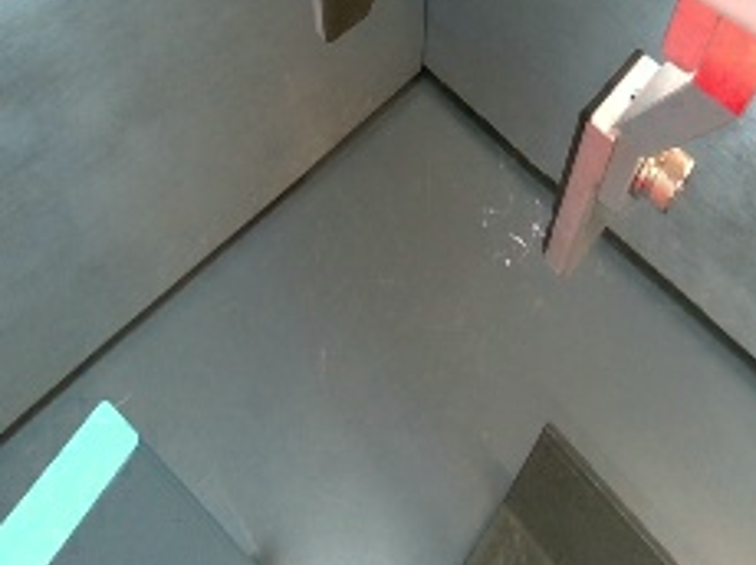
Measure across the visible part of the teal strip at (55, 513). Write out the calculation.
Real size: about 1.4 cm
Edge pixels: (28, 493), (73, 527)
Apparent size = sqrt((73 - 28)^2 + (527 - 493)^2) = 56 px
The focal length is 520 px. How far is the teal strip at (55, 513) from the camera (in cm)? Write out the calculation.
Distance = focal length * real size / apparent size = 520 * 1.4 / 56 = 13.0 cm
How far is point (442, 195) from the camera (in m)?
0.363
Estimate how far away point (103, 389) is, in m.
0.297
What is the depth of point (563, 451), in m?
0.244
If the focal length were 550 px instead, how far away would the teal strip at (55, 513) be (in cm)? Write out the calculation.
Distance = focal length * real size / apparent size = 550 * 1.4 / 56 = 13.8 cm
